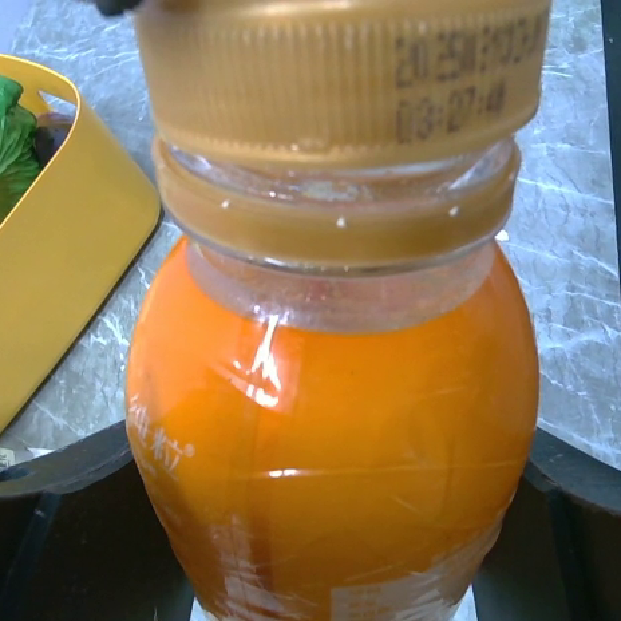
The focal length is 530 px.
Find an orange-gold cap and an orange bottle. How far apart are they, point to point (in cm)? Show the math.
Orange-gold cap: at (261, 83), depth ~ 4.8 cm
Orange bottle: at (332, 382), depth ~ 6.2 cm
Gap in the image plane ~ 3.0 cm
Depth gap = 6.2 - 4.8 = 1.4 cm
Total distance = sqrt(gap in the image plane**2 + depth gap**2) = sqrt(3.0**2 + 1.4**2) = 3.3 cm
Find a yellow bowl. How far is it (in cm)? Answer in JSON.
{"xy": [40, 277], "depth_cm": 37.5}
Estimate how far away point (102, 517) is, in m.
0.074
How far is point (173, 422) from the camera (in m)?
0.068
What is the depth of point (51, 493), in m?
0.065
